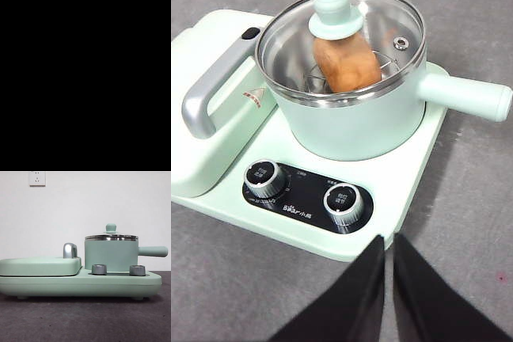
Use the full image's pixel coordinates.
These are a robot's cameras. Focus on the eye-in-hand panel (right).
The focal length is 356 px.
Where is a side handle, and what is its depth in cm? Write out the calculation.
Location: (467, 99)
Opposite edges: (419, 80), (510, 106)
Apparent size = sqrt((510 - 419)^2 + (106 - 80)^2) = 95 px
Physical size ≈ 8.3 cm
Distance from the camera = focal length * physical size / apparent size = 356 * 8.3 / 95 = 31.1 cm
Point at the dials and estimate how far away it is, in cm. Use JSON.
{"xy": [342, 199], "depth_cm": 31.4}
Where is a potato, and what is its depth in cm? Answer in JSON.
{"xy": [346, 60], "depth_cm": 32.8}
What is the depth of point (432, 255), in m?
0.354
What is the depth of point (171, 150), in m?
0.348
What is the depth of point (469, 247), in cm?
35.6
